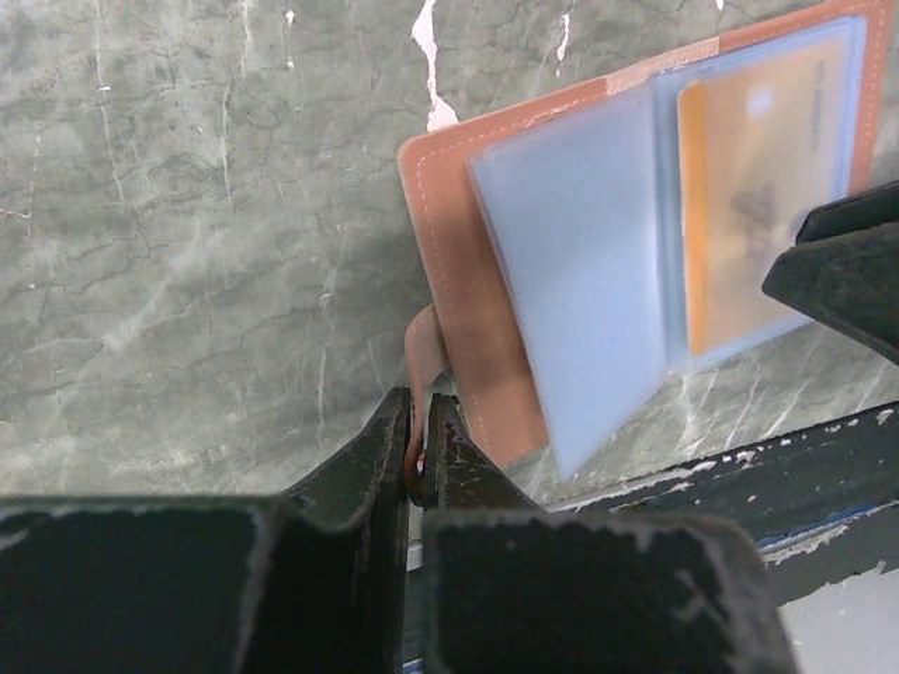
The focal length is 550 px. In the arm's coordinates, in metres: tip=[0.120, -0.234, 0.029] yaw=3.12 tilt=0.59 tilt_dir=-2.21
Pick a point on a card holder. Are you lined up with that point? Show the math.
Card holder: pixel (641, 214)
Where the gripper would land: (435, 386)
Offset right in the image ~ 0.058 m
Offset up in the image ~ 0.048 m
Image right, in the arm's axes = (cos(yaw), sin(yaw)) = (cos(3.12), sin(3.12)) = (-1.000, 0.022)
Image up, in the arm's axes = (-sin(yaw), cos(yaw)) = (-0.022, -1.000)
Move = offset right * image right + offset up * image up = 0.058 * (-1.000, 0.022) + 0.048 * (-0.022, -1.000) = (-0.059, -0.047) m
New position = tip + move = (0.120, -0.234) + (-0.059, -0.047) = (0.061, -0.281) m
Distance to move = sqrt((-0.059)**2 + (-0.047)**2) = 0.075 m
Lined up (within 0.02 m)? 0.075 >= 0.02, so no
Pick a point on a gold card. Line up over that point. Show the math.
Gold card: pixel (760, 125)
Where the gripper would land: (435, 386)
Offset right in the image ~ 0.097 m
Offset up in the image ~ 0.071 m
Image right, in the arm's axes = (cos(yaw), sin(yaw)) = (cos(3.12), sin(3.12)) = (-1.000, 0.022)
Image up, in the arm's axes = (-sin(yaw), cos(yaw)) = (-0.022, -1.000)
Move = offset right * image right + offset up * image up = 0.097 * (-1.000, 0.022) + 0.071 * (-0.022, -1.000) = (-0.099, -0.069) m
New position = tip + move = (0.120, -0.234) + (-0.099, -0.069) = (0.021, -0.303) m
Distance to move = sqrt((-0.099)**2 + (-0.069)**2) = 0.121 m
Already lined up (within 0.02 m)? 0.121 >= 0.02, so no
